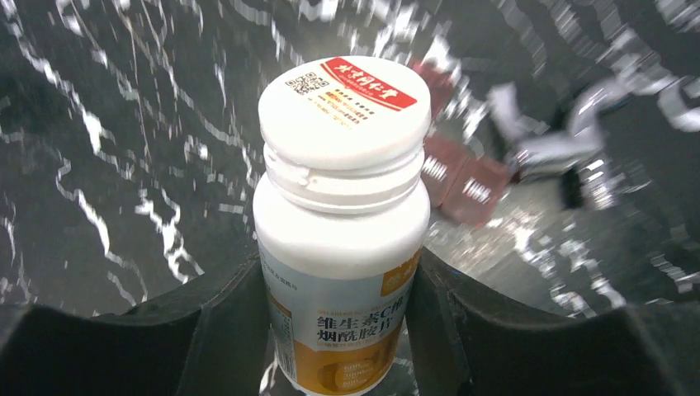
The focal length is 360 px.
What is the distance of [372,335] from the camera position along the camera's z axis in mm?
106

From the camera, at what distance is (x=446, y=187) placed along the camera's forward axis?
215 mm

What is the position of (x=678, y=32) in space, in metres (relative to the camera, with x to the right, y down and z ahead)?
(0.219, -0.110, 0.231)

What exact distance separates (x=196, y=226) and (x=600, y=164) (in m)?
0.26

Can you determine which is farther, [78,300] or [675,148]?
[78,300]

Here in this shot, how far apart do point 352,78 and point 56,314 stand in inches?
2.79

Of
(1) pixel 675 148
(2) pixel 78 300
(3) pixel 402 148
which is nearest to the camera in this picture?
(3) pixel 402 148

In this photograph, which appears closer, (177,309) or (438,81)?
(177,309)

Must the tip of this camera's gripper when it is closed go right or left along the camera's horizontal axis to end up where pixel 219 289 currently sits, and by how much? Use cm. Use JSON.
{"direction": "left", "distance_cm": 2.9}

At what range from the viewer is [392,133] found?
0.229ft

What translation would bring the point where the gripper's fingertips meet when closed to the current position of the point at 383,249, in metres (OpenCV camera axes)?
(0.012, -0.006, -0.065)

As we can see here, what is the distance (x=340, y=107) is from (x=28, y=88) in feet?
1.00

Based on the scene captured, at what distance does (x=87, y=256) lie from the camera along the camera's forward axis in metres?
0.25

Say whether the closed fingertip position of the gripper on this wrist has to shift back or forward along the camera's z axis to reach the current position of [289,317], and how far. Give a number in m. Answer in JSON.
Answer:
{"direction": "back", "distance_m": 0.044}

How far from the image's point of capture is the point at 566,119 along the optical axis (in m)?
0.23

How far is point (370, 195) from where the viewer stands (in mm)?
77

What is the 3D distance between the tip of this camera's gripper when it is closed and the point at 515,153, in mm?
131

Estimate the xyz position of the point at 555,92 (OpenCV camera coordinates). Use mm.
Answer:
(141, -72, 235)

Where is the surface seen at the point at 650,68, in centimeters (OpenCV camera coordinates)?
(20.1, -8.7, 23.1)

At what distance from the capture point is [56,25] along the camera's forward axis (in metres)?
0.26

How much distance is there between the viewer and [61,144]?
258 mm

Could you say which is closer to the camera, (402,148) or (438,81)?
(402,148)

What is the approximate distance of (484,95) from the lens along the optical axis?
0.24m

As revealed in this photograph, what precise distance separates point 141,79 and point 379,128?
252 mm

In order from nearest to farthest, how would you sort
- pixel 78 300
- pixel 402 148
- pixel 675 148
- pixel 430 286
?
pixel 402 148
pixel 430 286
pixel 675 148
pixel 78 300

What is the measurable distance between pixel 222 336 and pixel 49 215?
25.5 cm

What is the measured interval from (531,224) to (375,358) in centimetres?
16.6
